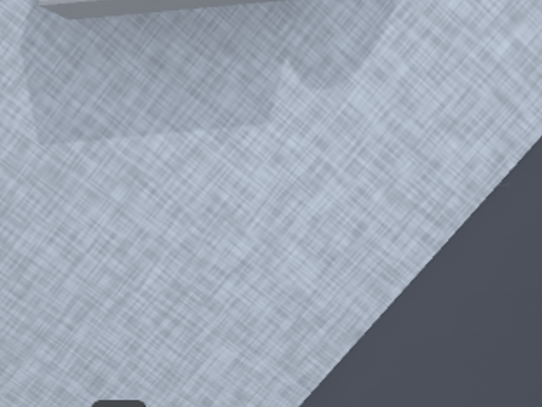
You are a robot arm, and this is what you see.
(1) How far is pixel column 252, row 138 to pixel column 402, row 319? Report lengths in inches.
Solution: 4.1
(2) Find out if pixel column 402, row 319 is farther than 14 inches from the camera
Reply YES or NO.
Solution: NO
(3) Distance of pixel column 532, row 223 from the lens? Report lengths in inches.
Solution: 8.2
